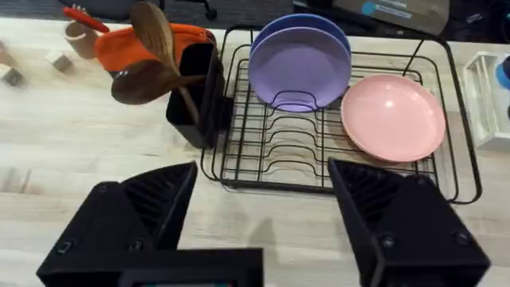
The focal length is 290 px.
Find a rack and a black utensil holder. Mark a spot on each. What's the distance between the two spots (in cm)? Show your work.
Rack: at (273, 150), depth: about 53.2 cm
Black utensil holder: at (201, 63), depth: about 51.3 cm
Difference in the image plane: about 20.0 cm
Depth difference = 53.2 - 51.3 = 1.9 cm
Distance = sqrt(difference in the image plane^2 + depth difference^2) = sqrt(20.0^2 + 1.9^2) = 20.1 cm
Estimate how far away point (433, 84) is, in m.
0.580
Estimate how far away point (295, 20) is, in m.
0.453
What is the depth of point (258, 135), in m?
0.544
